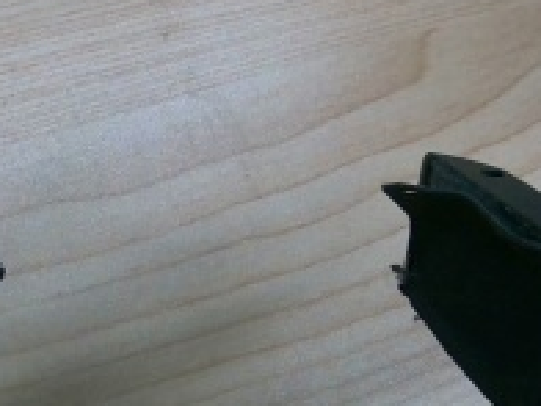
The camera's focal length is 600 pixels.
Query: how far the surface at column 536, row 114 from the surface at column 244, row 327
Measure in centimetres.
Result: 10.2 centimetres
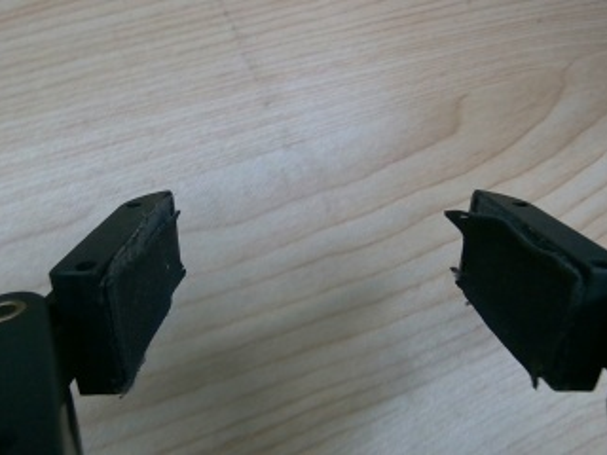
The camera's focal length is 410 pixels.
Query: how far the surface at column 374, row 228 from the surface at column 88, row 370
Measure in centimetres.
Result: 9.0 centimetres
